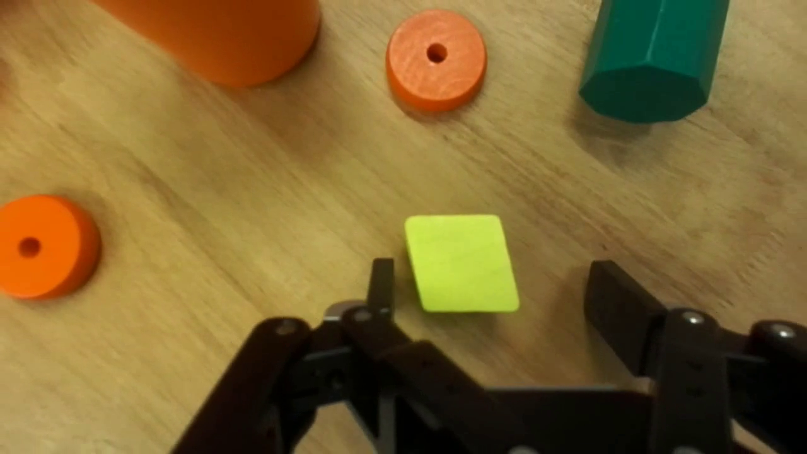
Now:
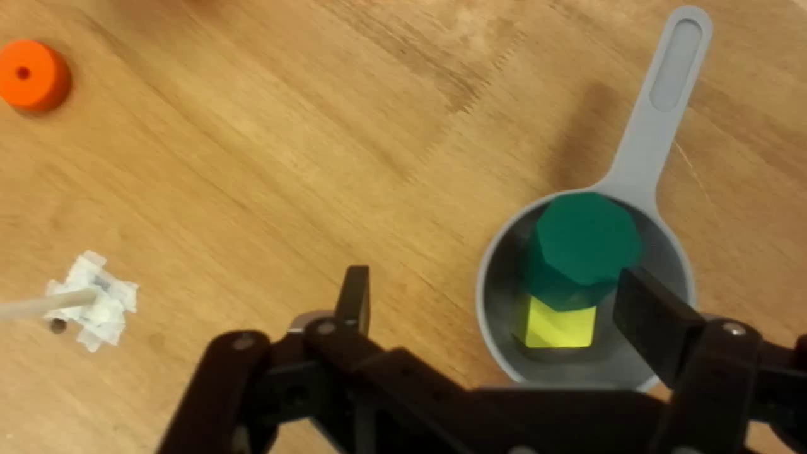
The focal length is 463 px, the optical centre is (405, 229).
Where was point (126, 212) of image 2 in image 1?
out of view
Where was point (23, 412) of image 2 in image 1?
out of view
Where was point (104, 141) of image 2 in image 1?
[140, 350]
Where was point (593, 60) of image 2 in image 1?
out of view
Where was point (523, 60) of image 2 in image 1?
[779, 271]
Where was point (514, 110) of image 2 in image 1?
hidden
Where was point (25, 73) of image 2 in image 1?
[34, 247]
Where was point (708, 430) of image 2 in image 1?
on the gripper
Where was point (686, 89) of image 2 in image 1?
out of view
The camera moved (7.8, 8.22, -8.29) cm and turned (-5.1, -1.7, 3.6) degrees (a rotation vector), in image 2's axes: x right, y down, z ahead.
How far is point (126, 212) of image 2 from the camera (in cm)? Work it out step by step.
In image 1: out of view, so can't triangulate
Depth ≈ 25.3 cm
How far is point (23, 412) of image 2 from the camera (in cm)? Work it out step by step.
In image 1: out of view, so can't triangulate
Depth ≈ 25.2 cm
